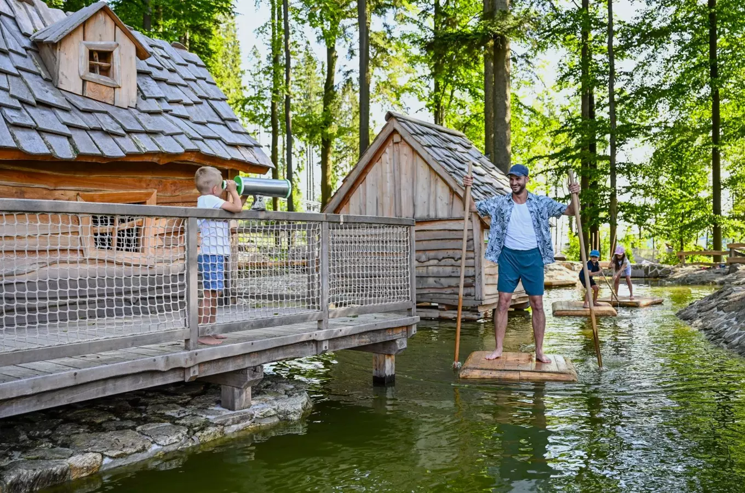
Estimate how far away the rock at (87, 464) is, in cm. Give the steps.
Opposite edges: (69, 469), (102, 459)
Real span ≈ 27.5 cm
Apparent span = √((102 - 69)² + (469 - 459)²) = 34 px
Focal length ≈ 620 px
Distance from the camera = focal length · real span / apparent span = 620 · 27.5 / 34 = 501.5 cm
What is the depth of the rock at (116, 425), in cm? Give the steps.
Opposite edges: (101, 426), (136, 424)
Real span ≈ 32.7 cm
Apparent span = √((136 - 101)² + (426 - 424)²) = 35 px
Distance from the camera = focal length · real span / apparent span = 620 · 32.7 / 35 = 579.3 cm
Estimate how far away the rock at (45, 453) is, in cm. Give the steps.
Opposite edges: (24, 455), (73, 452)
Real span ≈ 38.3 cm
Apparent span = √((73 - 24)² + (455 - 452)²) = 49 px
Distance from the camera = focal length · real span / apparent span = 620 · 38.3 / 49 = 484.6 cm
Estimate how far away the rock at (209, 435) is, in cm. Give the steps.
Opposite edges: (194, 436), (223, 426)
Real span ≈ 28.6 cm
Apparent span = √((223 - 194)² + (436 - 426)²) = 31 px
Distance from the camera = focal length · real span / apparent span = 620 · 28.6 / 31 = 572.0 cm
